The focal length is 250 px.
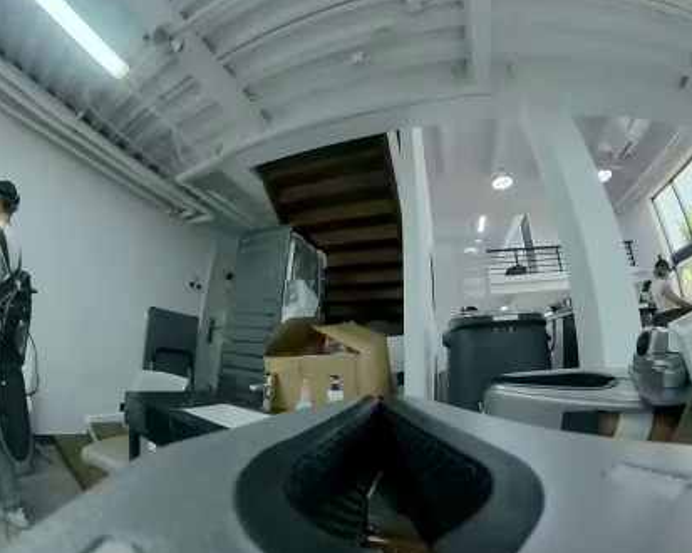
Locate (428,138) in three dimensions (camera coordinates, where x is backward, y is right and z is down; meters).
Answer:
(-4.550, 1.609, -2.809)

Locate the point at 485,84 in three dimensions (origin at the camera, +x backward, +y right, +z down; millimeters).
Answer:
(-1223, 848, -1226)

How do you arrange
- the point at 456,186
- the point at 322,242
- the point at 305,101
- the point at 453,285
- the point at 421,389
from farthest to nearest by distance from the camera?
the point at 456,186 → the point at 322,242 → the point at 453,285 → the point at 305,101 → the point at 421,389

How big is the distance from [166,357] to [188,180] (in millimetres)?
1857

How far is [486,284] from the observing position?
7.198 ft

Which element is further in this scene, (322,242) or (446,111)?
(322,242)

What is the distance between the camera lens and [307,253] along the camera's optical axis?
193.9 centimetres

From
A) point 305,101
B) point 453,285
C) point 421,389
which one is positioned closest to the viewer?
point 421,389

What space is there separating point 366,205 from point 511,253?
22.276ft

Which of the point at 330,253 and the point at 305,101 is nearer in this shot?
the point at 305,101

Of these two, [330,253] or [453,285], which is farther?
[330,253]

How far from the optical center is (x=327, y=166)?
7.027 ft

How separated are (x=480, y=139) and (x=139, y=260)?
5.933 m

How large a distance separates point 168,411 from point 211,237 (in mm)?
2984

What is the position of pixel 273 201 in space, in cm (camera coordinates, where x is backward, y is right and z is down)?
(-246.9, -73.0, -74.6)

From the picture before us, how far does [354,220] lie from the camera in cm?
244.8

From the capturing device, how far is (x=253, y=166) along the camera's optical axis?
2163 mm

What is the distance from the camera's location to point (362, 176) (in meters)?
2.181

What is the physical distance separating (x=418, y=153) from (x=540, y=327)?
1433mm

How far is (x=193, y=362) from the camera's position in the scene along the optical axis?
2731 mm

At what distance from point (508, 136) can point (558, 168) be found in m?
4.493

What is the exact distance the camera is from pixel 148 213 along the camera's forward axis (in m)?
2.449

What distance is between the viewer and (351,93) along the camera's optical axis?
1.580 metres
